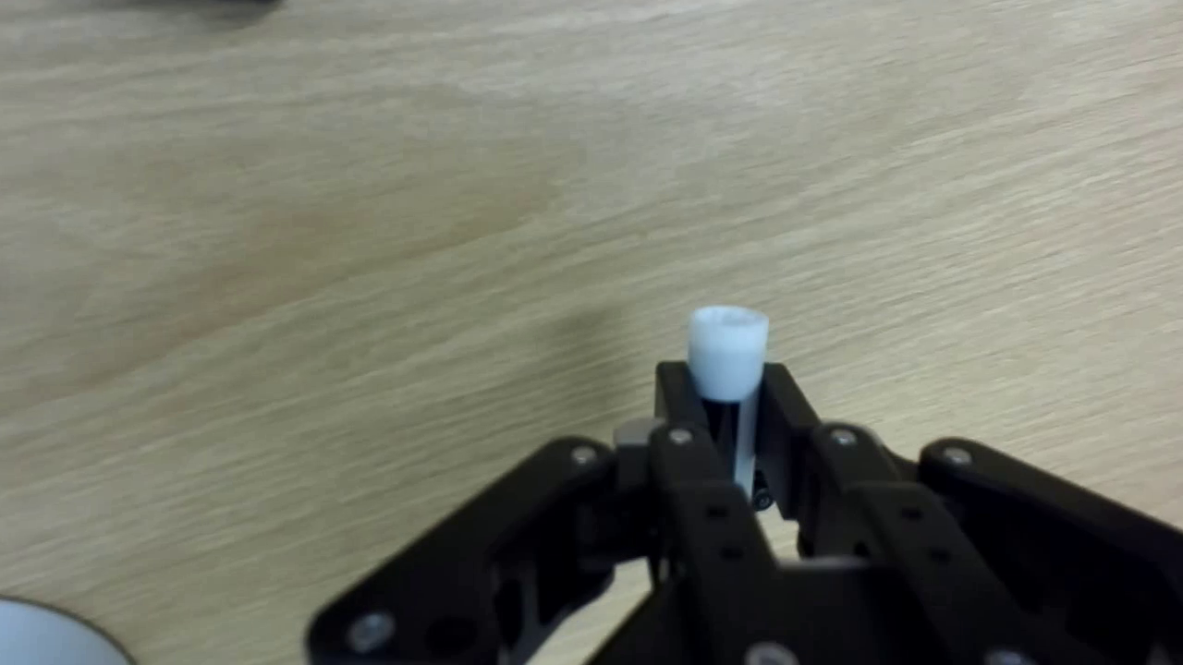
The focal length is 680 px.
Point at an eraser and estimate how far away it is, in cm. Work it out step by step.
Location: (728, 329)
Endpoints: (689, 350), (764, 357)
Apparent size = √((764 − 689)² + (357 − 350)²) = 75 px
Real size ≈ 1.7 cm
Depth = focal length × real size / apparent size = 680 × 1.7 / 75 = 15.4 cm
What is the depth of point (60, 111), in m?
0.16
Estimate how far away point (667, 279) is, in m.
0.21
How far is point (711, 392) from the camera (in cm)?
15.6
